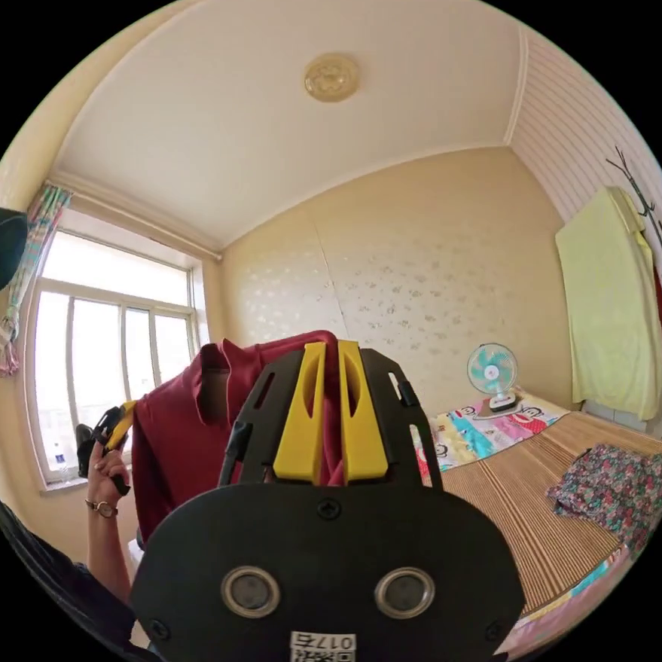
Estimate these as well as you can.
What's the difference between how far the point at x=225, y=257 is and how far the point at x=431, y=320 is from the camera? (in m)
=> roughly 0.79 metres
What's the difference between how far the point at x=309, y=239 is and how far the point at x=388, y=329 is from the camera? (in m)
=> roughly 0.27 metres
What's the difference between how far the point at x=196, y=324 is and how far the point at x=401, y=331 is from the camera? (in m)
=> roughly 0.50 metres
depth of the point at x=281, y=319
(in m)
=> roughly 2.07 metres
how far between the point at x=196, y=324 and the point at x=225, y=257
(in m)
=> roughly 0.91 metres
